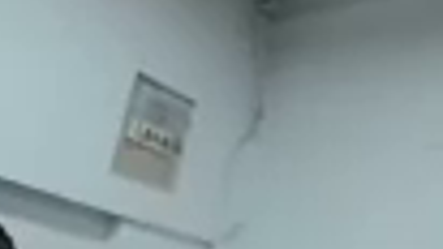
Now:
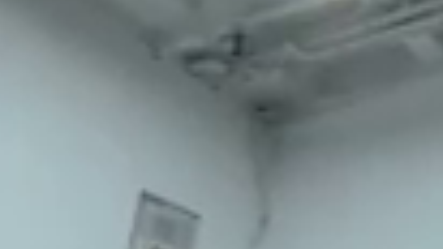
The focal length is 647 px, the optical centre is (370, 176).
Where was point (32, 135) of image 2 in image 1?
[32, 7]
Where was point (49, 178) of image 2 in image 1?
[47, 52]
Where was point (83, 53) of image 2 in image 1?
out of view
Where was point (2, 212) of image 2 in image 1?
out of view
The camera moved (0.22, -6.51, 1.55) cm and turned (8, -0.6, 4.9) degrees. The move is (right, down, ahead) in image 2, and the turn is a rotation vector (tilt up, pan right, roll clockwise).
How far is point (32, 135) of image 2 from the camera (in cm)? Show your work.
Match in image 1: (32, 7)
Lens distortion: too large to triangulate
Estimated depth ~ 284.1 cm
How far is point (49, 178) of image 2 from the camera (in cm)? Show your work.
Match in image 1: (47, 52)
Lens distortion: too large to triangulate
Estimated depth ~ 290.0 cm
